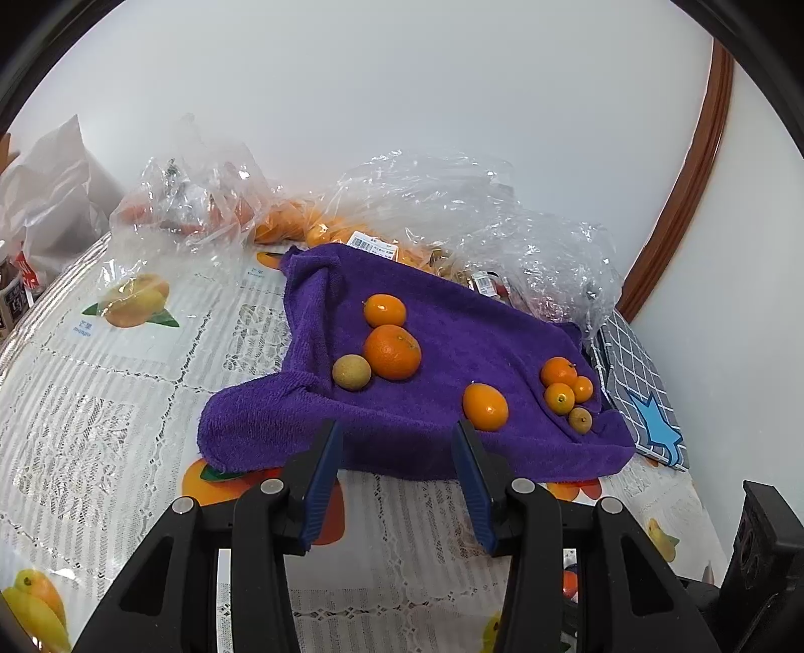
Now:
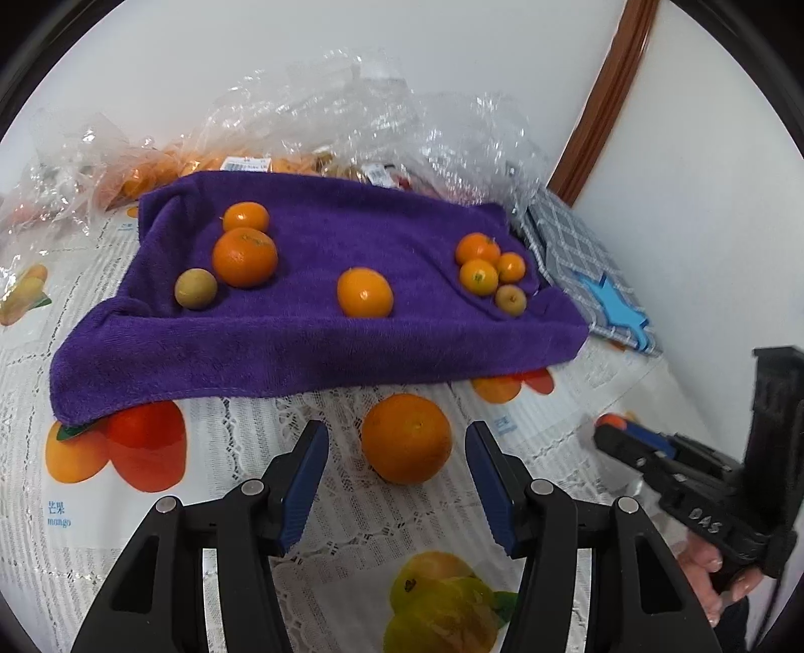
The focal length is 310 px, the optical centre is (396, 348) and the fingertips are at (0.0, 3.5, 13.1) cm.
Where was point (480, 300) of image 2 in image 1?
[558, 418]
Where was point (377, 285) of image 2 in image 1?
[499, 402]
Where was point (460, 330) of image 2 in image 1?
[555, 450]
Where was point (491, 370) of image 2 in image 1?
[562, 478]
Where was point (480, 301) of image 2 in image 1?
[558, 419]
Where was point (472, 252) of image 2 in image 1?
[556, 375]
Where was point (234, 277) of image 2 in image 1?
[386, 371]
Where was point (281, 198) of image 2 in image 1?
[406, 291]
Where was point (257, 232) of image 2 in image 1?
[406, 333]
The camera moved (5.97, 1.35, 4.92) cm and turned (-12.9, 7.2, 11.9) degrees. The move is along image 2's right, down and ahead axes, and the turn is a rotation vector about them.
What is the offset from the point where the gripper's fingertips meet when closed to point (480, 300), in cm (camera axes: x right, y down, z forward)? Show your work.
Match in image 1: (558, 418)
Lens distortion: too large to triangulate
Depth ≈ 24.4 cm
Right of the camera ≈ 6.8 cm
Down from the camera ≈ -3.9 cm
Offset = (right, down, depth) − fingertips = (6.8, -3.9, 24.4) − (0.0, 3.5, 13.1) = (6.8, -7.4, 11.3) cm
Between the fingers? no
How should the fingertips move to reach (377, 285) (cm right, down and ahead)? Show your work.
Match in image 1: (499, 402)
Lens distortion: too large to triangulate
Depth ≈ 17.4 cm
Right of the camera = (x − centre x) × depth ÷ focal length = (377 − 396) × 17.4 ÷ 310 = -1.1 cm
Down from the camera = (y − centre y) × depth ÷ focal length = (285 − 348) × 17.4 ÷ 310 = -3.5 cm
Offset = (right, down, depth) − fingertips = (-1.1, -3.5, 17.4) − (0.0, 3.5, 13.1) = (-1.1, -7.0, 4.3) cm
Between the fingers? no
